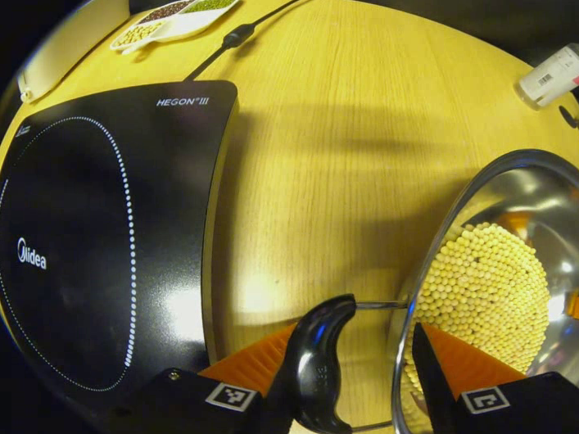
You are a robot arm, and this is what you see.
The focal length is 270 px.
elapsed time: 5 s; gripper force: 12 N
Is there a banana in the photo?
No, there is no banana in the photo.
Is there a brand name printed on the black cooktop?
Yes, a brand name is printed on the black cooktop.
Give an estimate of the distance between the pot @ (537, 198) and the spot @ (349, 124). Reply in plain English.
Somewhere around 16.8 centimetres.
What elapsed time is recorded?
The recorded elapsed time is 5 s.
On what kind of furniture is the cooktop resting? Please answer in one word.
Table
